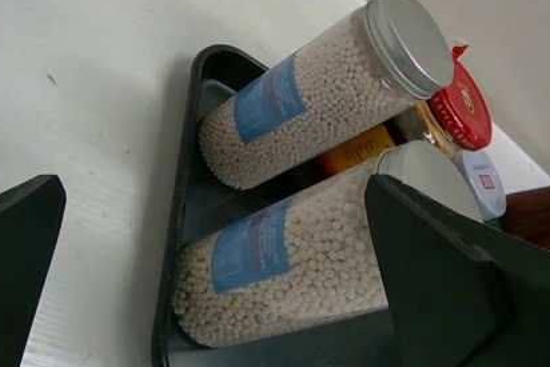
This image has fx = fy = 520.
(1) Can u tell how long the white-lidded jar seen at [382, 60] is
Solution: about 0.156 m
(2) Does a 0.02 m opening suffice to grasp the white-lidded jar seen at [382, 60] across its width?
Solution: nope
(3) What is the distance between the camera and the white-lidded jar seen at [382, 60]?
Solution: about 0.246 m
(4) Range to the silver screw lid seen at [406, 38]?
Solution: about 0.246 m
